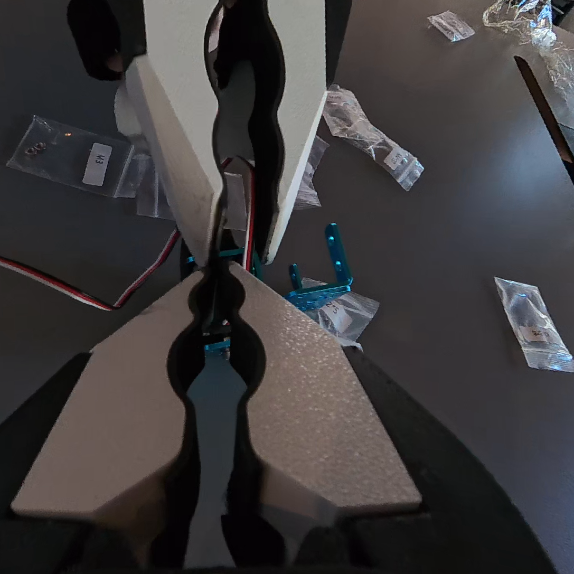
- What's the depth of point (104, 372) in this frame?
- About 8.4cm
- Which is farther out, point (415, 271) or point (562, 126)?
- Point (562, 126)
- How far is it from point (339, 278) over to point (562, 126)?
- About 44.9cm
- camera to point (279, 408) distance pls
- About 8.1cm
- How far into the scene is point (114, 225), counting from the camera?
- About 20.2cm
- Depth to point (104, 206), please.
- About 20.5cm
